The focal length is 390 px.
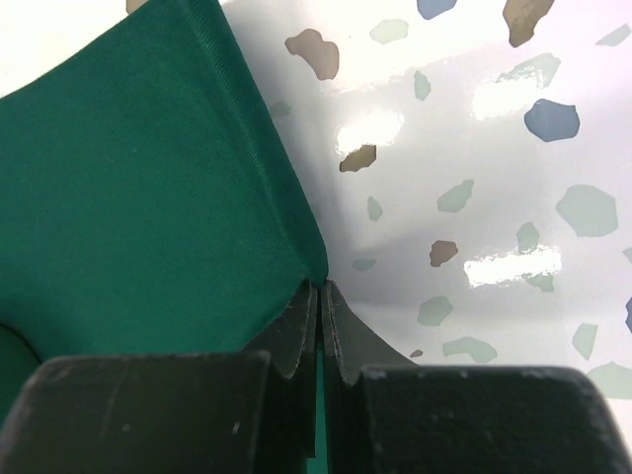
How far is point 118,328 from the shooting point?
0.573 feet

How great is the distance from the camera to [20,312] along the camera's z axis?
0.180 meters

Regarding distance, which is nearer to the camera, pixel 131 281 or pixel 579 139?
pixel 579 139

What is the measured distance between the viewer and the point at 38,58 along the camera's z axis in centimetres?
14.4

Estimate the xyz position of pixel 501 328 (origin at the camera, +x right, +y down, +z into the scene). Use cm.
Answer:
(6.4, 3.1, 14.0)

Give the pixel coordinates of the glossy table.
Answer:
(474, 148)

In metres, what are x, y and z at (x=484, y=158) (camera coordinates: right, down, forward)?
(0.051, -0.027, 0.122)

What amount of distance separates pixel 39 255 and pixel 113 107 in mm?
78

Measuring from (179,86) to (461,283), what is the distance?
11.8 centimetres

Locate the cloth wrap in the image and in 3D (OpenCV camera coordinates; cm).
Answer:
(128,197), at (-7.5, -1.7, 14.8)

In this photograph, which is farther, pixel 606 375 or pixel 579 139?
pixel 606 375

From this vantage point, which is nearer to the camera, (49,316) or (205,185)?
(205,185)

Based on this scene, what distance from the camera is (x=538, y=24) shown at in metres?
0.108

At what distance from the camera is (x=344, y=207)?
13.7 centimetres

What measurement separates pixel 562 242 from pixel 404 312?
0.058 metres

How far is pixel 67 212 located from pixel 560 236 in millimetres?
183

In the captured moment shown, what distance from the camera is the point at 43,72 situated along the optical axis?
14.4cm

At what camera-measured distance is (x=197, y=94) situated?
0.419 ft

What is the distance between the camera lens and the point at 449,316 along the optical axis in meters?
0.143
